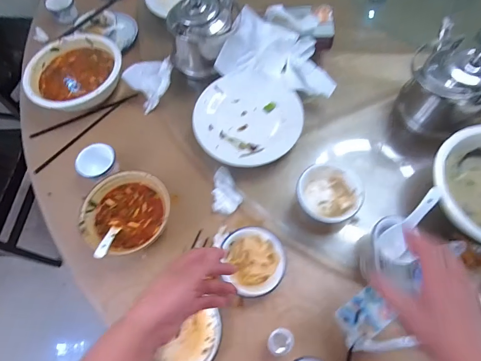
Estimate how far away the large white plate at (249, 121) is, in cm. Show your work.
Endpoints: (191, 118), (304, 118)
Actual size ≈ 23.7 cm
Size in pixels = 304 - 191 = 113 px
Focal length ≈ 310 px
Depth = focal length × actual size / size in pixels = 310 × 23.7 / 113 = 65.0 cm
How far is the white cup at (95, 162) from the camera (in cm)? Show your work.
Endpoints: (74, 161), (114, 161)
Actual size ≈ 8.3 cm
Size in pixels = 114 - 74 = 40 px
Depth = focal length × actual size / size in pixels = 310 × 8.3 / 40 = 64.3 cm
